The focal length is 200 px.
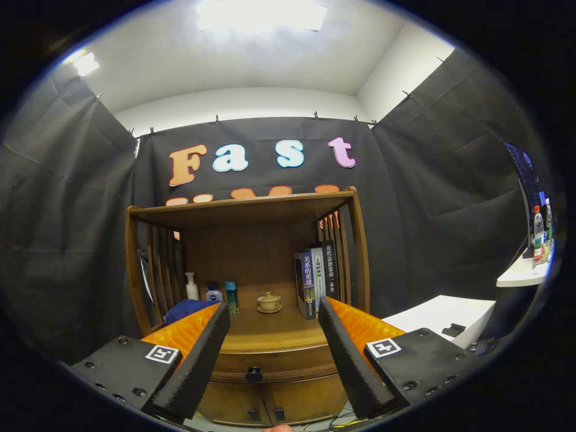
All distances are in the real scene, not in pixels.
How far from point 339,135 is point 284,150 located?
62.3 centimetres

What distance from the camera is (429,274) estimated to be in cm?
108.2

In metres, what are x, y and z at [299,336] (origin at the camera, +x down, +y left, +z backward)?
(0.396, -0.041, -0.464)

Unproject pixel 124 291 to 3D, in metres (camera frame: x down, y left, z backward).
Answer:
(0.550, 1.042, -0.843)

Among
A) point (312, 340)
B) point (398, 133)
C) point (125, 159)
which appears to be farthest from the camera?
point (398, 133)

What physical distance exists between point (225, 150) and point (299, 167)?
2.039 feet

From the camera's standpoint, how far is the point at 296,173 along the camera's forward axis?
1483mm

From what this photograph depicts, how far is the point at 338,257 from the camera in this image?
624 mm

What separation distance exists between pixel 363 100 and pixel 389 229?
251.7 centimetres

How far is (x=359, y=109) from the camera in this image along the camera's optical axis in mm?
2553

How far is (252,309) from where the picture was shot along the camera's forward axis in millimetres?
732

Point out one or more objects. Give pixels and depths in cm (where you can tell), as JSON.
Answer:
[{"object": "round black knob", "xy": [254, 374]}, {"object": "white table", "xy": [440, 315]}, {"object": "small blue-capped bottle", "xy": [213, 293], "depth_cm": 69.9}, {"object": "blue cloth", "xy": [185, 311], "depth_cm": 52.7}, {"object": "white pump bottle", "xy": [191, 286], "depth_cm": 69.1}, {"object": "countertop", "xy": [272, 333], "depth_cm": 49.7}]

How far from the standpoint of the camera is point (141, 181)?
4.007 feet

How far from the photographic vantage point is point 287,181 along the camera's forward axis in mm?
1448

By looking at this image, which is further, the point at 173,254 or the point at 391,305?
the point at 391,305

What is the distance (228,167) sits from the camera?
142.7cm

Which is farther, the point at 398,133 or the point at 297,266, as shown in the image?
the point at 398,133

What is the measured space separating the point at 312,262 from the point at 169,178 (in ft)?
4.392
